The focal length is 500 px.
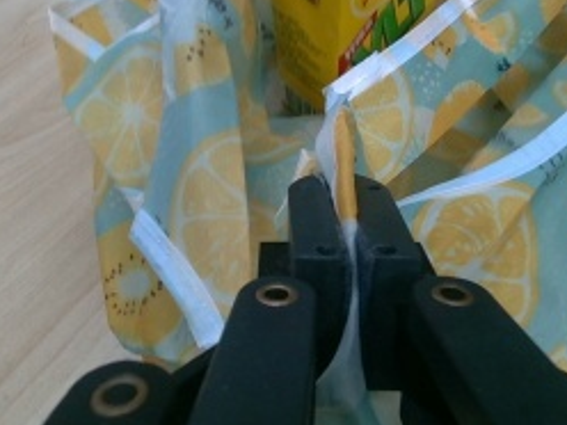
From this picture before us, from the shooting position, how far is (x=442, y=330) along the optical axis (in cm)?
6.5

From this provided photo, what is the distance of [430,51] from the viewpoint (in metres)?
0.163

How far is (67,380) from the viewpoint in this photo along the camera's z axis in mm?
219

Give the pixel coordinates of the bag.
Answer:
[529, 129]

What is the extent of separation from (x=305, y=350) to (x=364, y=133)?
0.302ft

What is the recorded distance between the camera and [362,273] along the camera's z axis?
8.4 cm

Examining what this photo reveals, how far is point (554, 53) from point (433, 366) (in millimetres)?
191

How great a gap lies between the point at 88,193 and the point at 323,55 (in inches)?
5.54

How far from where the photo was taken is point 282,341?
2.53 inches

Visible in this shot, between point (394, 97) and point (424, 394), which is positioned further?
point (394, 97)

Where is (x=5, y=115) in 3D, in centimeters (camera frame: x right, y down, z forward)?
(-16.0, -5.6, 28.1)

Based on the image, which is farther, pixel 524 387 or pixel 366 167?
pixel 366 167

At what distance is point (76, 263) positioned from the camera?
24.1 centimetres

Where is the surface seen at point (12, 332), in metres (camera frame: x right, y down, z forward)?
(-0.125, 0.055, 0.230)

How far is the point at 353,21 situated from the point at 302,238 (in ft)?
0.423

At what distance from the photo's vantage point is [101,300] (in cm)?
23.3

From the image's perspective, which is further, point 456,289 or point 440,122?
point 440,122

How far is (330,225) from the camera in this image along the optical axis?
0.293ft
